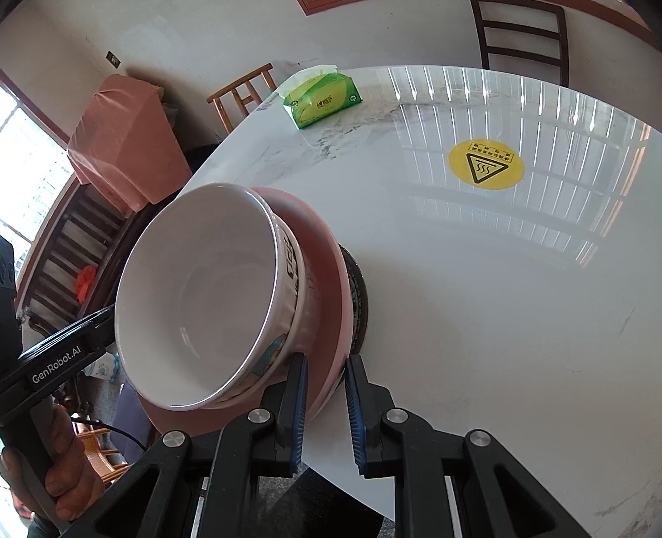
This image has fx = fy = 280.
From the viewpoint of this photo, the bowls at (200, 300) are 164 millimeters away.
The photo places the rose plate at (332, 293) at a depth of 130 millimeters.
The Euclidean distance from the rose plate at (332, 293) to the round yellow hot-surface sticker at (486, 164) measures 279 millimeters.
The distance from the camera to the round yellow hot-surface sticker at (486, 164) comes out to 283 millimeters.
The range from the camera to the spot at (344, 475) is 184 millimeters.
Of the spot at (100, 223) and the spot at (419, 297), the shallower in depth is the spot at (419, 297).
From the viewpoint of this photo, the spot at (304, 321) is 119 millimeters away.
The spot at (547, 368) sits 163 millimeters from the camera.
